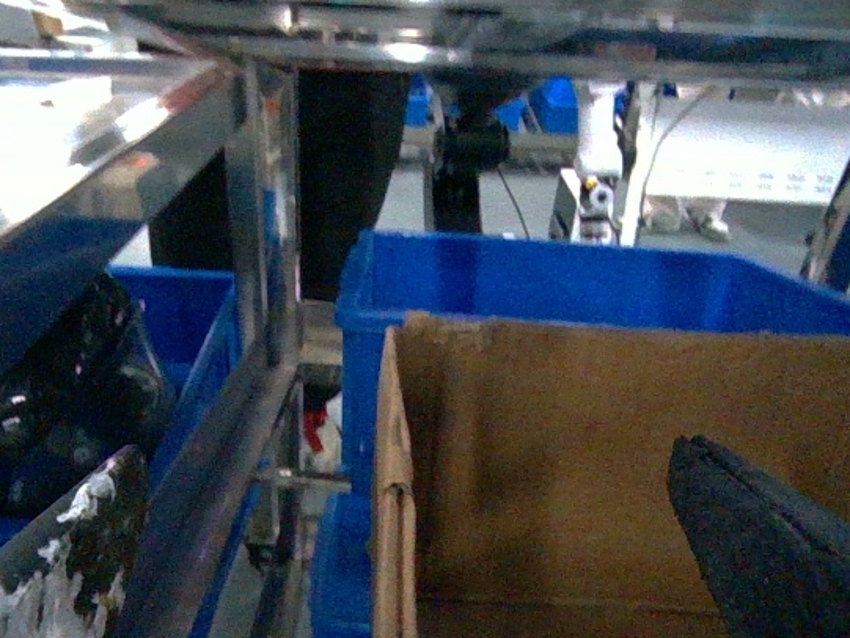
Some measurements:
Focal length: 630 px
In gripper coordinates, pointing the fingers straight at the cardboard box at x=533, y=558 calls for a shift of 4.2 inches to the right and 11.2 inches down.
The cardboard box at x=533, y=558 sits 14.5 inches from the gripper's fingertips.
